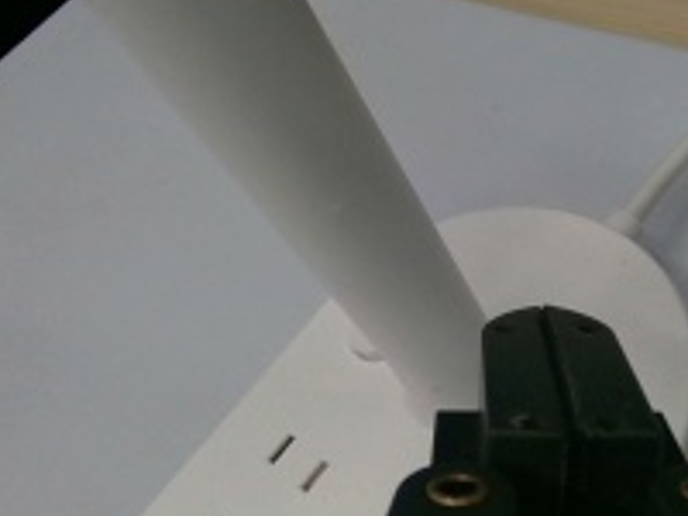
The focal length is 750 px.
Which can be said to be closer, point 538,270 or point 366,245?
point 366,245

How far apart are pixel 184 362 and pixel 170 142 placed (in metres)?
0.122

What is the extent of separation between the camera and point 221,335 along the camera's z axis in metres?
0.253

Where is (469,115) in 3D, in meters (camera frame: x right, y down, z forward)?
(0.044, -0.050, 0.261)

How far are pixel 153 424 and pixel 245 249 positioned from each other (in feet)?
0.223

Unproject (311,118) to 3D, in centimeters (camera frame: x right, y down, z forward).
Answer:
(-0.4, -1.8, 10.1)

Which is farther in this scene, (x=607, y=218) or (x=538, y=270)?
(x=607, y=218)

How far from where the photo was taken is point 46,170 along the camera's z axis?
1.224 feet

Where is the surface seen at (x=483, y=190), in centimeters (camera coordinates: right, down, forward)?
(4.5, -2.1, 23.6)

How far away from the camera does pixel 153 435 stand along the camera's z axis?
0.786ft

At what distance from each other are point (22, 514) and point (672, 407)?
0.203 meters

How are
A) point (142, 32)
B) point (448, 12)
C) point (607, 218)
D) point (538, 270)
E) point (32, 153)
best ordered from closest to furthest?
point (142, 32) → point (538, 270) → point (607, 218) → point (448, 12) → point (32, 153)

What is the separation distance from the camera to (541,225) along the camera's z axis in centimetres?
17.9

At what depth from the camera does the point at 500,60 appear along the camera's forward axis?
271 mm

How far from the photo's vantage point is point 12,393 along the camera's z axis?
0.285 metres

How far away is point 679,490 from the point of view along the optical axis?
0.061 metres

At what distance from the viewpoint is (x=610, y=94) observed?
23.5 centimetres

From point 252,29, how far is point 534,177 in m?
0.154

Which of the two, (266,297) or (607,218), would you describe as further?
(266,297)

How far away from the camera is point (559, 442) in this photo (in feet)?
0.222

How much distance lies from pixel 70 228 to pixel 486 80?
0.602 ft

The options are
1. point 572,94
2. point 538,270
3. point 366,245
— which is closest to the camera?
point 366,245

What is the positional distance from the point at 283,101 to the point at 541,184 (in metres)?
0.145
